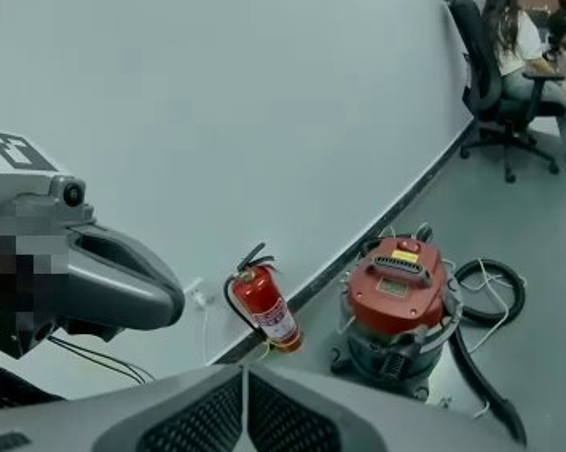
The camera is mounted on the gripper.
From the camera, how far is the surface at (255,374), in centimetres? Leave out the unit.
9.4
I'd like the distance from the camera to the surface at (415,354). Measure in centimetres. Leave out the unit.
43.1
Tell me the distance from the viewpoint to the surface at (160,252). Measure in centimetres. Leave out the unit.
59.1
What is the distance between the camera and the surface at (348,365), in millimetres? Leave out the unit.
736
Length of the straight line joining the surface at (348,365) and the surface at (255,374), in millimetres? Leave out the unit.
796
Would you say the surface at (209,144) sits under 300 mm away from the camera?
no
